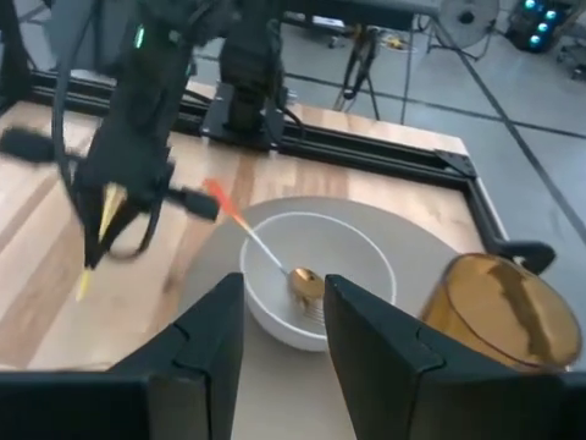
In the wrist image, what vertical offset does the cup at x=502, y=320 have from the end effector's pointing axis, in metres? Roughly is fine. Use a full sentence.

In gripper coordinates, the vertical delta from the gripper's pointing axis to the cup at x=502, y=320 is 0.10 m down.

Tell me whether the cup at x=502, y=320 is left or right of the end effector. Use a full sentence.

To center on the cup at x=502, y=320, the arm must translate right.

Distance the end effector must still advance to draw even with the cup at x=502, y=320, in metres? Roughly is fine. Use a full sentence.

The forward distance from the fingertips along the tool axis to the cup at x=502, y=320 is 0.12 m.

